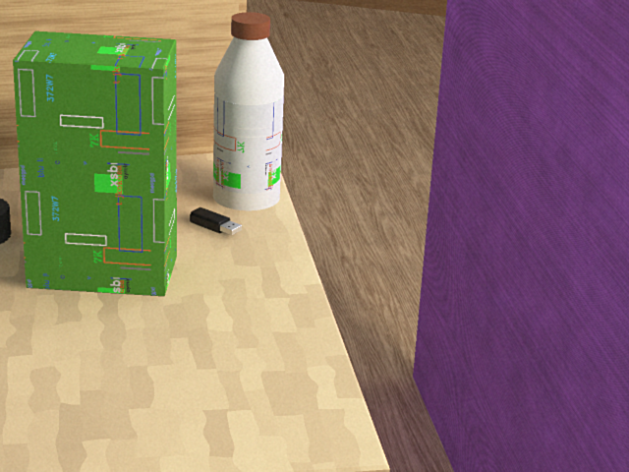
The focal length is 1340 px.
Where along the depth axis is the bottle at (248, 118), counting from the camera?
Roughly 103.6 centimeters
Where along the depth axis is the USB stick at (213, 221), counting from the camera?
Roughly 103.0 centimeters
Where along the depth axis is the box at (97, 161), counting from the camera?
Roughly 89.6 centimeters
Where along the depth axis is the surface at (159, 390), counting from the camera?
Roughly 83.4 centimeters
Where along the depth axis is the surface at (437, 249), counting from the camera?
Roughly 191.3 centimeters
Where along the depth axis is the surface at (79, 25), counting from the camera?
Roughly 108.7 centimeters
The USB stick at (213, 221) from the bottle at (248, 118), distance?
Roughly 8.4 centimeters
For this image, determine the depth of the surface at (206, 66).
Roughly 113.5 centimeters
